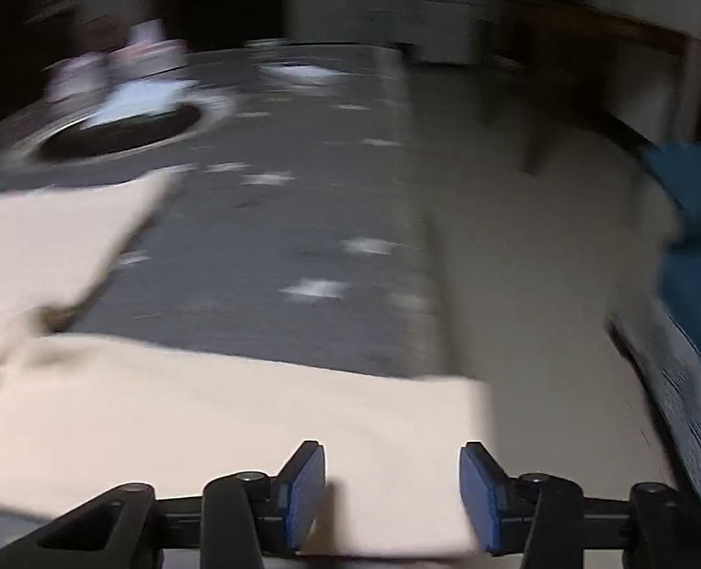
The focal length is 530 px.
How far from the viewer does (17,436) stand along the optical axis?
0.614 ft

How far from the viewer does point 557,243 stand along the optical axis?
168.8cm

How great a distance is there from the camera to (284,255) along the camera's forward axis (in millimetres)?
310

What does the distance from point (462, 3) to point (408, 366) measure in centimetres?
461.2

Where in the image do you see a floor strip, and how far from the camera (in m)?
(518, 276), 1.528 m

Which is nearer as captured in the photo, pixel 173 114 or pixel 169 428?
pixel 169 428

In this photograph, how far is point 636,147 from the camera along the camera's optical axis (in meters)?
2.46

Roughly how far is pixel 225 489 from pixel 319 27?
5.02 metres

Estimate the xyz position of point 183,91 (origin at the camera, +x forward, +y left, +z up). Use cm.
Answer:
(72.3, 25.2, 29.1)

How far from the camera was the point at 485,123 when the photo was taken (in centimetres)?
285.2

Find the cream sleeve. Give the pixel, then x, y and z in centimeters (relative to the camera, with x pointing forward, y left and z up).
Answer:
[221, 424], at (19.4, 5.0, -5.3)

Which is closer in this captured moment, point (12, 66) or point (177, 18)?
point (12, 66)

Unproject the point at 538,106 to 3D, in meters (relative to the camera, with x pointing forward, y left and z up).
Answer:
(2.086, -0.800, 0.789)

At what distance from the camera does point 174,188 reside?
1.336 ft

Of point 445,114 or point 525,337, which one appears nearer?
point 525,337

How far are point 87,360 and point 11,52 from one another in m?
4.04

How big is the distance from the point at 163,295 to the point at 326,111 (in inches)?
14.52

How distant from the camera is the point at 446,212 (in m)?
1.89

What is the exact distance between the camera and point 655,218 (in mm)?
1000
